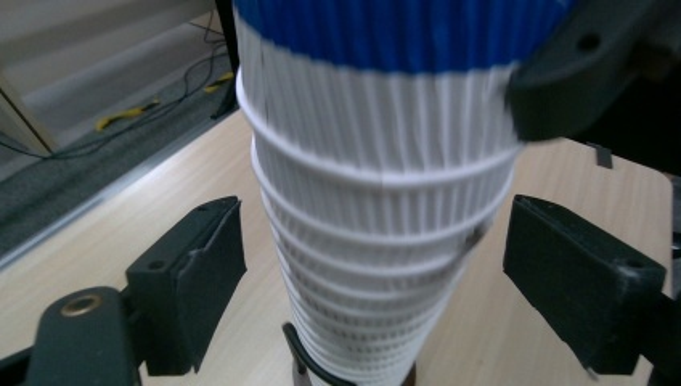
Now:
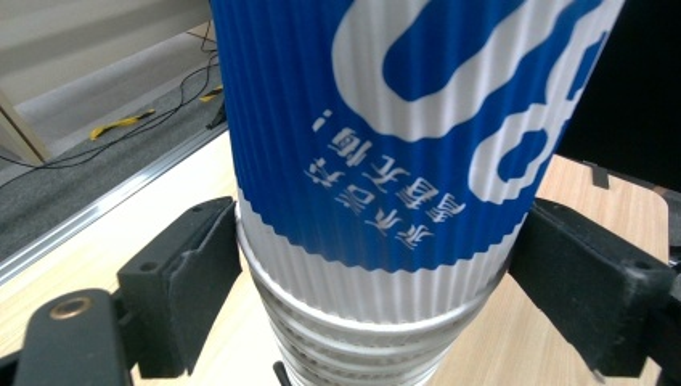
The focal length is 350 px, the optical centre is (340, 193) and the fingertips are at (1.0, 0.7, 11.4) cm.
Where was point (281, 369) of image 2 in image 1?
[289, 330]
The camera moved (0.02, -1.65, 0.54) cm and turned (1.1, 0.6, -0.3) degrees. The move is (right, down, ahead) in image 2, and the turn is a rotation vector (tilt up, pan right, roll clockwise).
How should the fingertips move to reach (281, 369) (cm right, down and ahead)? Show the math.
Match in image 1: (289, 330)
Lens distortion: small
With the camera's turn undone = (289, 330) rotated by (-1.1, -0.6, 0.3) degrees = (284, 338)
Parallax in y = 338 - 369 = -31 px
Pixels from centre = 338 - 193 = 145 px
Depth = (focal length * move down - pixels from centre * move ahead) / parallax = (350 * (-1.65) - 145 * 0.54) / (-31) = (-577.5 - 78.3) / (-31) = -655.8 / (-31) = 21.2 cm
Right of the camera = (x - centre x) * depth / focal length = (281 - 340) * 21.2 / 350 = -3.6 cm
Down from the camera = (y - centre y) * depth / focal length = (369 - 193) * 21.2 / 350 = 10.7 cm
Offset = (right, down, depth) - fingertips = (-3.6, 10.7, 21.2) - (1.0, 0.7, 11.4) = (-4.6, 10.0, 9.8) cm
Between the fingers? no
